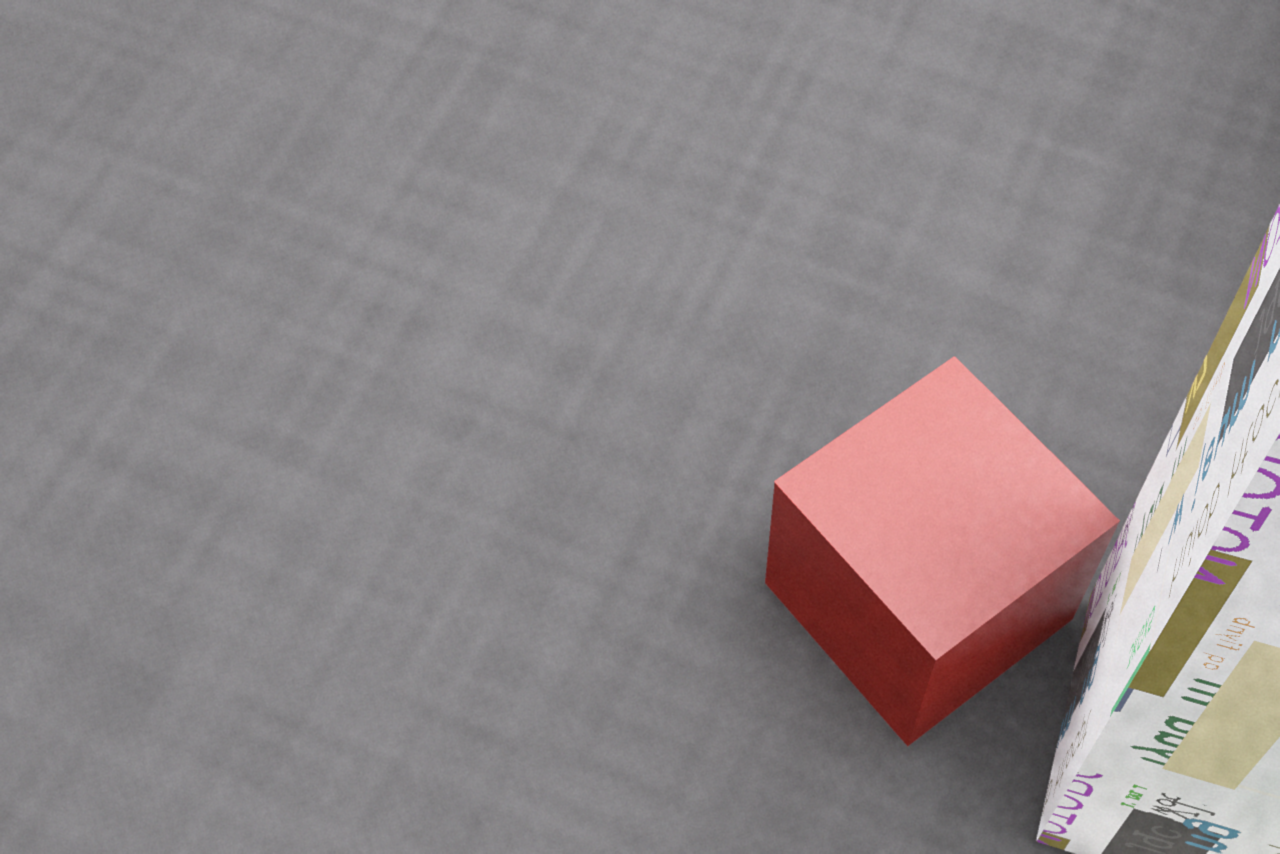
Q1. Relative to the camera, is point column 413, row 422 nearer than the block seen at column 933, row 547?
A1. No

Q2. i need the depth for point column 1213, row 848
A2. 26.7 cm

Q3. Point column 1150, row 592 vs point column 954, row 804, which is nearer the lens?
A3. Point column 1150, row 592

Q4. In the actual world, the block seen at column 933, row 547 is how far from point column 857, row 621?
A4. 2.0 cm

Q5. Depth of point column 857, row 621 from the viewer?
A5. 28.6 cm

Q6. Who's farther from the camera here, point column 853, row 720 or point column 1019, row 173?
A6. Point column 1019, row 173

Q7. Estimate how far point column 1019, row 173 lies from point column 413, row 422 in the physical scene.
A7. 13.4 cm

